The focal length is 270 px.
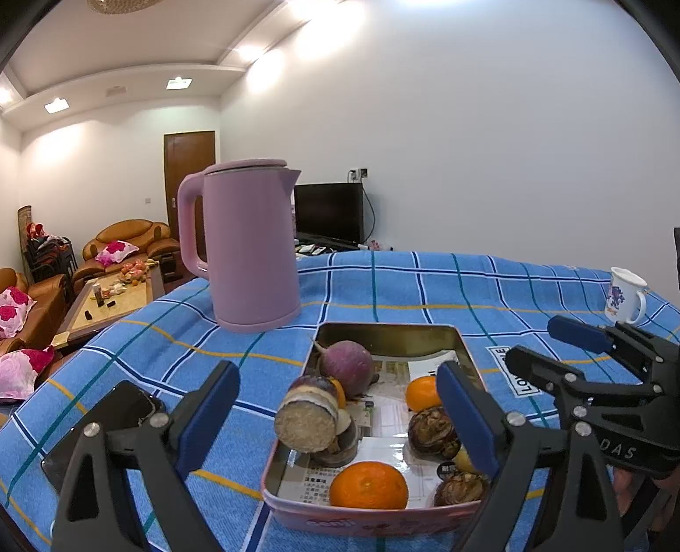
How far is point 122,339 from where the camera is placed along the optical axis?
9.83 inches

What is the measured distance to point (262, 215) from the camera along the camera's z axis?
1.050ft

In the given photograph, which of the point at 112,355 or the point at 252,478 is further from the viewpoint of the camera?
the point at 112,355

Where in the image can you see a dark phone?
(103,422)

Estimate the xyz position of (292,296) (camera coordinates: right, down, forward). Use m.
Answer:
(-0.069, 0.030, 0.383)

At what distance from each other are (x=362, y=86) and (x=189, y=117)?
3.231 metres

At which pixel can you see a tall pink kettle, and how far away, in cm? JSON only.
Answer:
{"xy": [245, 245], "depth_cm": 32.1}

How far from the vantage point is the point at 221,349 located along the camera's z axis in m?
0.302

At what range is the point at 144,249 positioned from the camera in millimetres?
2793

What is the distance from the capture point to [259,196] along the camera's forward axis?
31.1 centimetres

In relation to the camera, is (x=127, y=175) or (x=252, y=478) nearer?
(x=252, y=478)

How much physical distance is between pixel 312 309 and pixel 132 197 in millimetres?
4186

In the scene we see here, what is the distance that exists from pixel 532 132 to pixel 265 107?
276.5 cm

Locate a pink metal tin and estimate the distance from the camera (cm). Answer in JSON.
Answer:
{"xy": [366, 514], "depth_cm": 9.2}

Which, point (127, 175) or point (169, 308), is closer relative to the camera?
point (169, 308)

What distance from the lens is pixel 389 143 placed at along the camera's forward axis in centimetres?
166.9

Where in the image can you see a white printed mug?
(624, 295)

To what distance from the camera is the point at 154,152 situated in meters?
3.051

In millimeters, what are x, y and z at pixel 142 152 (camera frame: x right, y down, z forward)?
(-2958, -1920, 2908)

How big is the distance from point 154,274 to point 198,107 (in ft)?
10.912

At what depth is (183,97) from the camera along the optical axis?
3.058 metres

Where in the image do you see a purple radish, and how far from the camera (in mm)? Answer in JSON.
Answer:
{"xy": [347, 367], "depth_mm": 215}
